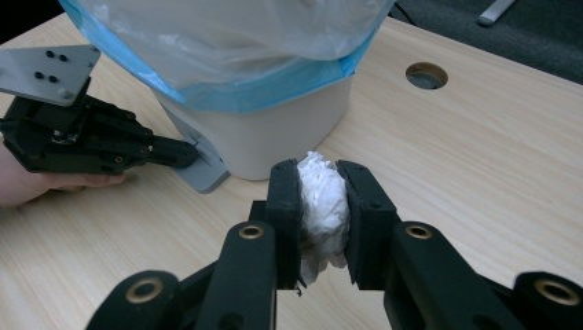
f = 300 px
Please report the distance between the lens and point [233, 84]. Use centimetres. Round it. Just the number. 17
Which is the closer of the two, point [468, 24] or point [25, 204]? point [25, 204]
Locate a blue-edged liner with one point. [261, 94]
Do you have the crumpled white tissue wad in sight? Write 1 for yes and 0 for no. 1
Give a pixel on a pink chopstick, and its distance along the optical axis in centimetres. no pink chopstick in this image
